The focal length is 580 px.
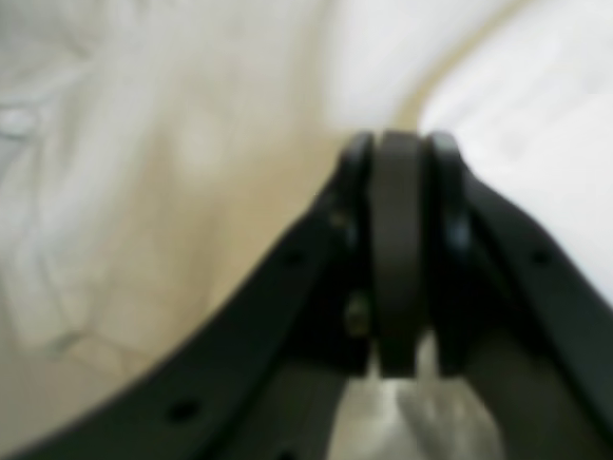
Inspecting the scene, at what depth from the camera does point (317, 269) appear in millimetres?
84

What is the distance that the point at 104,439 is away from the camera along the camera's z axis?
0.062m

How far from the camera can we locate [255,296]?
0.081m

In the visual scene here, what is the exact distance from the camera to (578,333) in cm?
6.6

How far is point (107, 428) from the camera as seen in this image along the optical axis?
0.206 ft

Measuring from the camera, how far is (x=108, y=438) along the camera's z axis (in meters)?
0.061

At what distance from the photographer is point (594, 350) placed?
6.3cm
